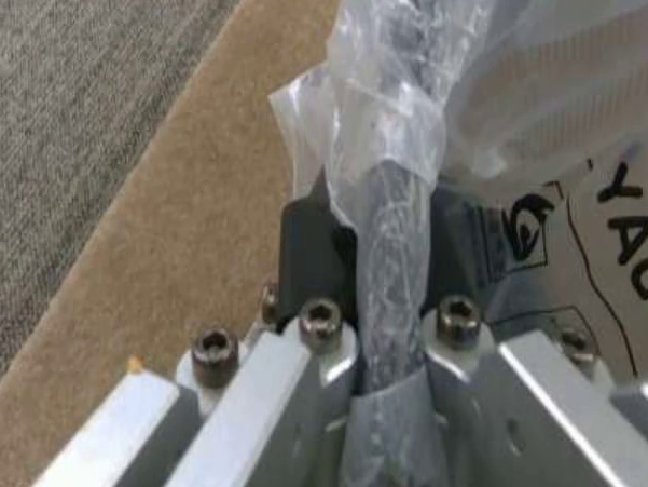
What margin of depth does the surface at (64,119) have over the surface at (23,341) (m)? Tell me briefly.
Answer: 0.061m.
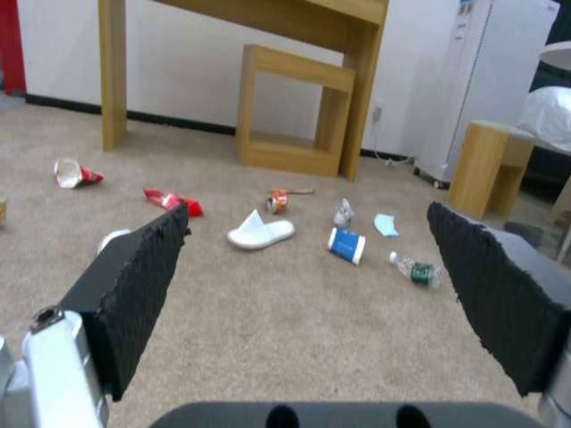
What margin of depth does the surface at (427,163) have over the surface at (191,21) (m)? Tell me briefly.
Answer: 0.300m.
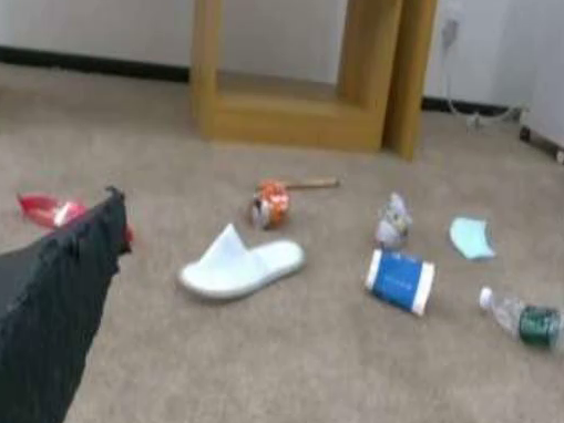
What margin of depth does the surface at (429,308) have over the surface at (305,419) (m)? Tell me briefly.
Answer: 0.284m.
